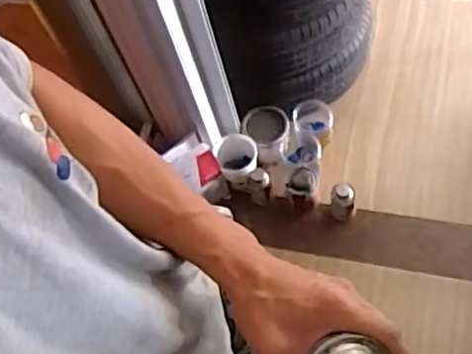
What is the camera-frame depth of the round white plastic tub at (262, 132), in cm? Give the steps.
Edges: (266, 105), (266, 166)
Physical size parallel to the image plane ~ 16.7 cm
Size in the image = 166 - 105 = 61 px
Focal length ~ 600 px
Distance from the camera = focal length * physical size / size in the image = 600 * 16.7 / 61 = 164.3 cm
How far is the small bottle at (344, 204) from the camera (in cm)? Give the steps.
Edges: (343, 182), (341, 222)
Physical size parallel to the image plane ~ 10.3 cm
Size in the image = sqrt((343 - 341)**2 + (222 - 182)**2) = 40 px
Distance from the camera = focal length * physical size / size in the image = 600 * 10.3 / 40 = 154.5 cm
